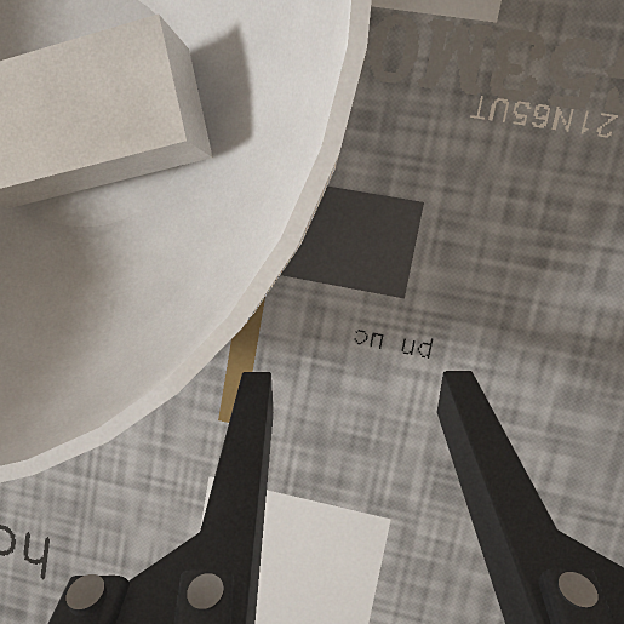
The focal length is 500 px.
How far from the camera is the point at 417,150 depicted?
5.94 inches

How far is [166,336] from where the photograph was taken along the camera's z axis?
12.5cm

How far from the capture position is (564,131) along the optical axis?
0.14 m

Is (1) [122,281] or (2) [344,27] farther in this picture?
(1) [122,281]

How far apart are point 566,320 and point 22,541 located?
0.20 m

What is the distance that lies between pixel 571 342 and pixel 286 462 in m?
0.10

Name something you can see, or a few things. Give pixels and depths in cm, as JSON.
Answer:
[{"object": "bowl", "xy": [159, 236], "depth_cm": 15.5}, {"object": "block", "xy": [84, 115], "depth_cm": 13.3}]

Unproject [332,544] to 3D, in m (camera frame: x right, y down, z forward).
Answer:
(0.007, 0.077, 0.166)

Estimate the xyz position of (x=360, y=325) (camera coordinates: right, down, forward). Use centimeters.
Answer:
(1.5, 0.4, 15.8)

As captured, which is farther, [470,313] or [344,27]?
[470,313]

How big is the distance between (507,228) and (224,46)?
3.89 inches

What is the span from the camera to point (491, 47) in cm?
14.6

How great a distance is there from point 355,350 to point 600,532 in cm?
9.4

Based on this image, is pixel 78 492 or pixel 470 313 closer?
pixel 470 313

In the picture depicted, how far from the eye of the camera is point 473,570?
0.530 feet

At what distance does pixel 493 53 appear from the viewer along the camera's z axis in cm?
14.6

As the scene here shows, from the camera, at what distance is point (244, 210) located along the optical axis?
0.14m

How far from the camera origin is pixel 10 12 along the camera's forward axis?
15.7 cm
